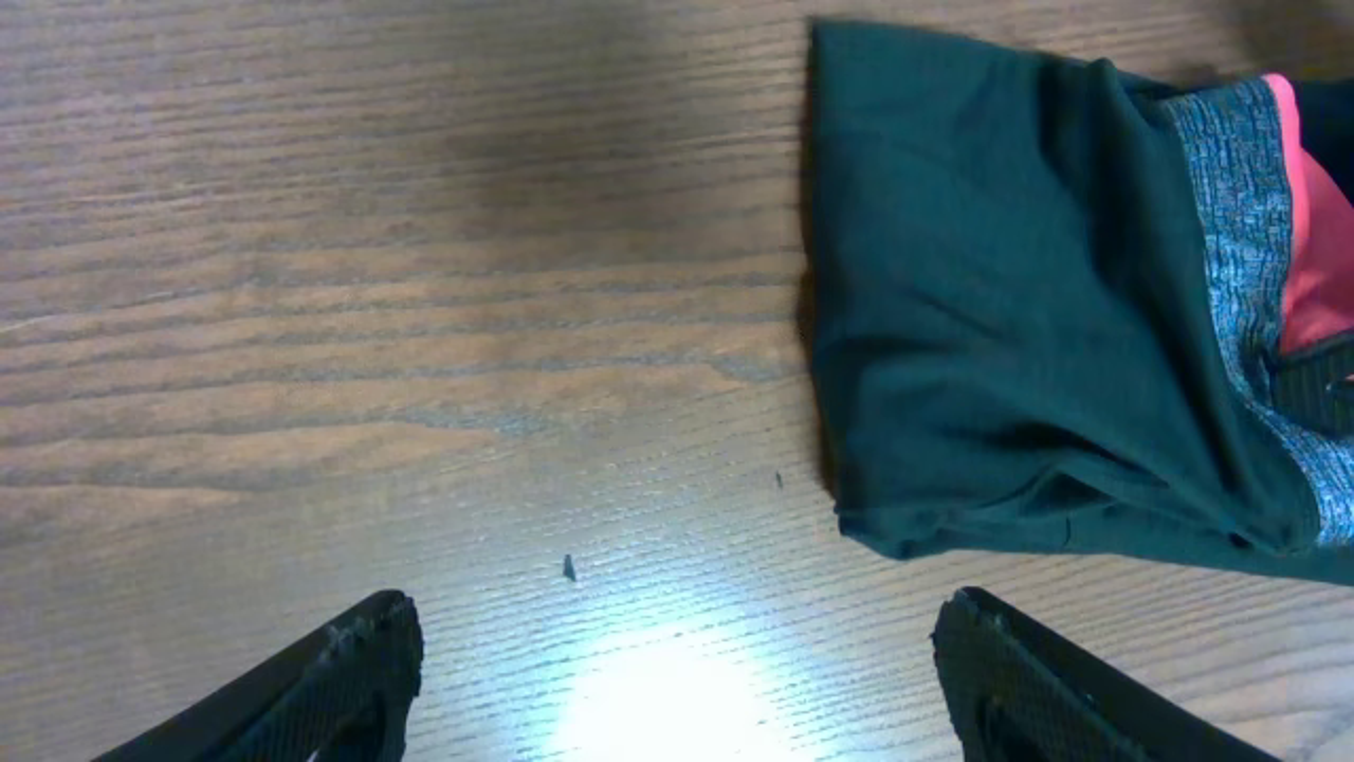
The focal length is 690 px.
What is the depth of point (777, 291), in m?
0.26
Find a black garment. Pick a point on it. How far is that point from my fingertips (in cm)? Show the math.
Where the fingertips would meet: pixel (675, 625), depth ≈ 9.5 cm
Black garment: pixel (1041, 424), depth ≈ 25.0 cm
Forward = object depth - fingertip depth = 25.0 - 9.5 = 15.5 cm
Right of the fingertips ≈ 13.2 cm
Down from the fingertips ≈ -1.8 cm
Straight-line distance = √(forward² + right² + down²) = √(15.5² + 13.2² + (-1.8)²) = 20.4 cm
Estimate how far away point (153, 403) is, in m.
0.23
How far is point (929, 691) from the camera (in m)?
0.26
